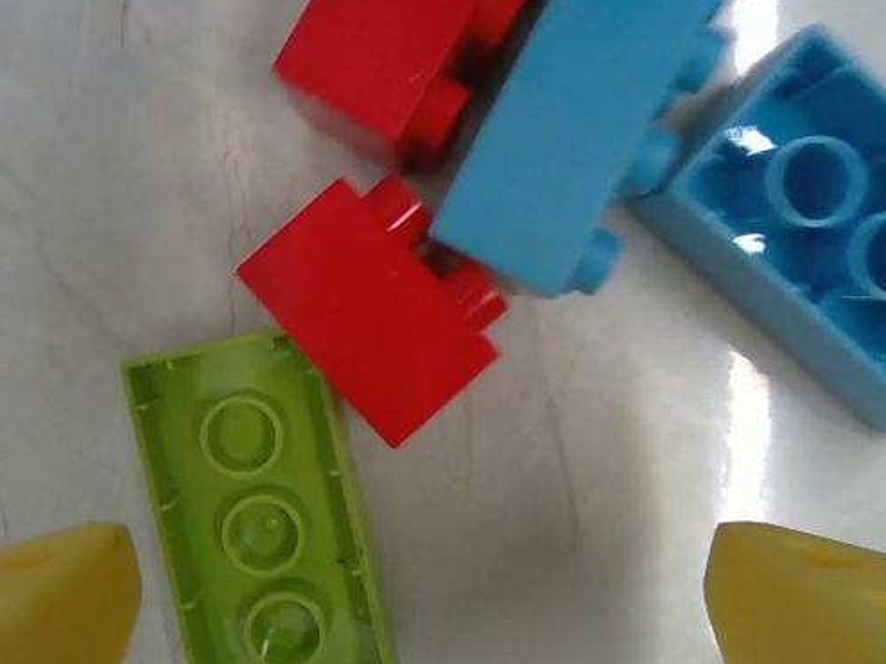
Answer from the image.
Operator: Seen from the reverse side of a transparent slide of this photo, which side of the lime brick at column 257, row 553 is the upturned blue brick at column 858, row 248 on: right or left?
Robot: left
Operator: If this photo were turned upside down, which would then appear higher in it: the long red brick at column 427, row 15 or the lime brick at column 257, row 553?
Robot: the lime brick
Operator: Were the photo reflected across its vertical midline, where would the light blue brick at column 607, row 60 end up, left or right?
Robot: left
Operator: After a 180-degree roll of the camera about its lens axis, is the upturned blue brick at column 858, row 248 pictured to the right or left of the long red brick at column 427, row 15?
Robot: left
Operator: Working left-to-right across the frame, which of the lime brick at column 257, row 553 and the long red brick at column 427, row 15 gets handled last, the long red brick at column 427, row 15 or the lime brick at column 257, row 553?
Robot: the long red brick
Operator: If I drag the light blue brick at column 607, row 60 straight away from the small red brick at column 370, row 311, which way does it move in the image, right or left?
Robot: right
